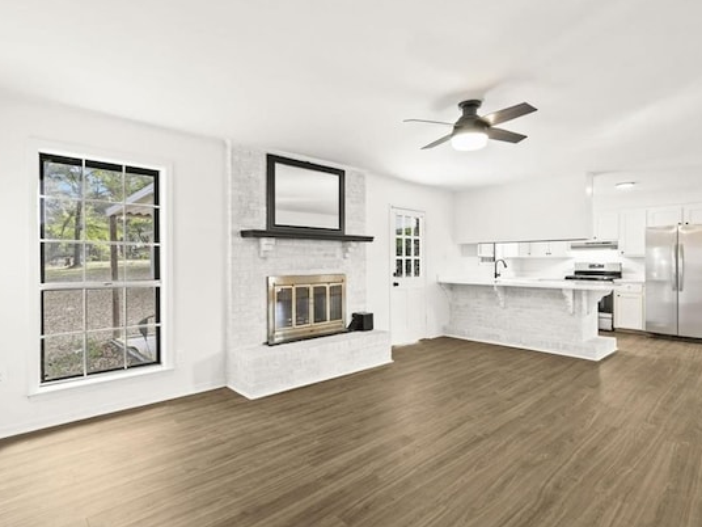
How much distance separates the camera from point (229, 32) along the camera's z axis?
213 cm

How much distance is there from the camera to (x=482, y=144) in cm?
313

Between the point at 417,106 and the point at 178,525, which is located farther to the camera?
the point at 417,106

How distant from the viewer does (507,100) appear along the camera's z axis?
3029 millimetres

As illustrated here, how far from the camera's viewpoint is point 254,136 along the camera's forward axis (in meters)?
3.85

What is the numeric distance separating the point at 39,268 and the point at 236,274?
1.63m

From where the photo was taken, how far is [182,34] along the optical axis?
215 cm

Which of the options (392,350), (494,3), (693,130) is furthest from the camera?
(392,350)

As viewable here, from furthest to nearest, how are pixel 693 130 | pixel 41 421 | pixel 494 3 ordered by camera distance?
pixel 693 130 > pixel 41 421 > pixel 494 3

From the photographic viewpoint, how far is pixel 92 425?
304 centimetres

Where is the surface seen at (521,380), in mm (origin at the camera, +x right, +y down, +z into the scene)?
(1858, 1277, 4256)

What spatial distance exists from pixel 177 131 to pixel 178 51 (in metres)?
1.50

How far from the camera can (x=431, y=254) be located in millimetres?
6594

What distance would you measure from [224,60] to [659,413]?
4385mm

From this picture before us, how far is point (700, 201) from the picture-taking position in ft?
21.2

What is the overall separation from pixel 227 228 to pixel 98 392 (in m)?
1.87

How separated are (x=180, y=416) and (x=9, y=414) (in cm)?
120

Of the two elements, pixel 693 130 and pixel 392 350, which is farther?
pixel 392 350

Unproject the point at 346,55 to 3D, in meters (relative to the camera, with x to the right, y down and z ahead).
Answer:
(-0.03, -1.29, 2.38)

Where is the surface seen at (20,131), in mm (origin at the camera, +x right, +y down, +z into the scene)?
(-2540, -1011, 2891)

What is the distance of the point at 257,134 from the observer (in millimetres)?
3784

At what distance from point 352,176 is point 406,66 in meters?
2.68

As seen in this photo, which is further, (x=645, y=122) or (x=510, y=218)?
(x=510, y=218)
